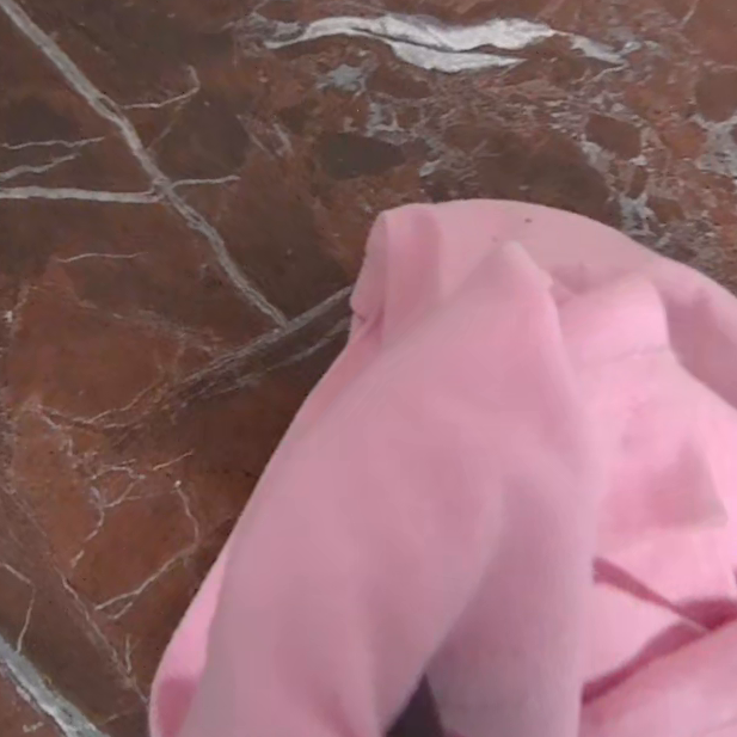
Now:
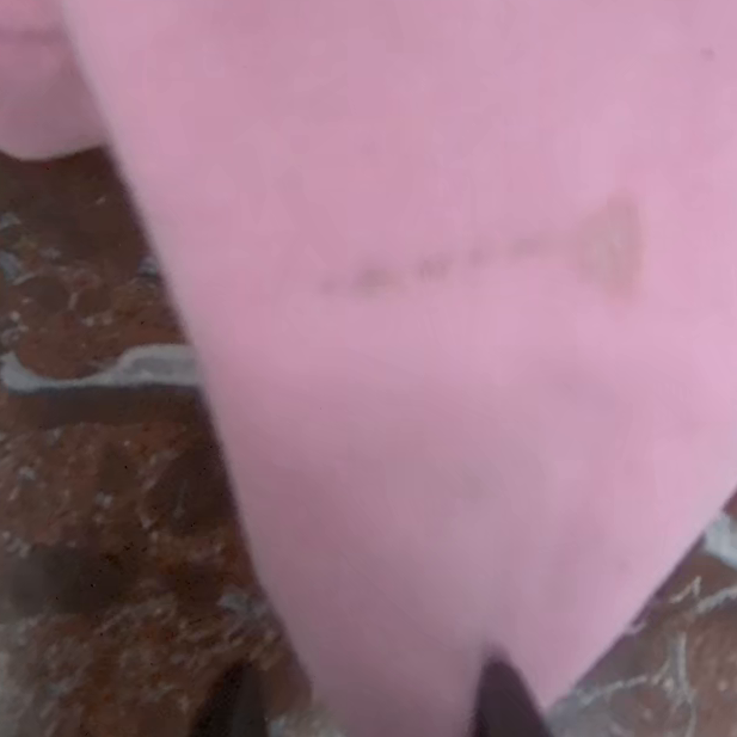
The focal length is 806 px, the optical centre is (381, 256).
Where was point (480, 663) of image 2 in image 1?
moved
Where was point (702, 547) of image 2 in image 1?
out of view
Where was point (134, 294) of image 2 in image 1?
out of view
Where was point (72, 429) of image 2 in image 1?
out of view
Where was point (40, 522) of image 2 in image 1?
out of view
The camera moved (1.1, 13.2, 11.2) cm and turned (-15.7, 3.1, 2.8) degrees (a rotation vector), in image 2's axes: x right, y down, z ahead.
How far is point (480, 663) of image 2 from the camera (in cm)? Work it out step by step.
Same point in image 1: it moved, so can't triangulate
Depth ~ 8.6 cm
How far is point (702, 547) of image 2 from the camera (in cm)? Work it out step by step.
Same point in image 1: out of view, so can't triangulate
Depth ~ 13.6 cm
